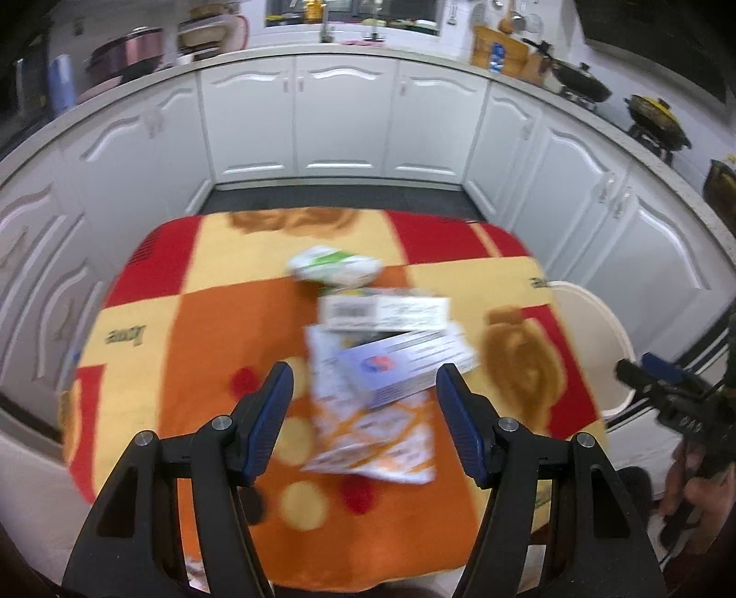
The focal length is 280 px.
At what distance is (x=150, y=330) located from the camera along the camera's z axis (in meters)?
0.232

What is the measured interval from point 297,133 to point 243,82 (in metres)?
0.385

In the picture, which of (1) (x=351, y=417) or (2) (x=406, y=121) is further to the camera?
(2) (x=406, y=121)

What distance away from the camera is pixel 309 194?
133.9 centimetres

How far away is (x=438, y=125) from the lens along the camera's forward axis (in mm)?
1177

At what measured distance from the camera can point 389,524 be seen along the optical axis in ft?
0.500

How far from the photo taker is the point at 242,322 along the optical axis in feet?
0.825

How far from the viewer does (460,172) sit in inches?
55.44

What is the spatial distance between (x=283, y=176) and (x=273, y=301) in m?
1.280

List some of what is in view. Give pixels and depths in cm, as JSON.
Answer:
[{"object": "flat orange-and-white packet", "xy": [377, 437], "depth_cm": 15.8}, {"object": "crumpled green-and-white wrapper", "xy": [336, 267], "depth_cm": 25.9}, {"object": "barcode", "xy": [382, 313], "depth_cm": 22.0}, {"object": "blue-and-white box", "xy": [405, 368], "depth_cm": 19.2}]

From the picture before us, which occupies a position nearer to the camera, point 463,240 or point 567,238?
point 463,240

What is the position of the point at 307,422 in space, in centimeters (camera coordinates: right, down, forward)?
(-4.3, 9.3, 20.0)

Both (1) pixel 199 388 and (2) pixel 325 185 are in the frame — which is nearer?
(1) pixel 199 388

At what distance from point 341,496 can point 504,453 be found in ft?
0.486

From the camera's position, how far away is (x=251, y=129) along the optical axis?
1.094 m

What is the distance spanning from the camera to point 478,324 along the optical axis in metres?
0.274

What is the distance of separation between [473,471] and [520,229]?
3.832 ft

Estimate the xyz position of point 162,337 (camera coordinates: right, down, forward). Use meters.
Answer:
(-0.201, 0.037, 0.229)
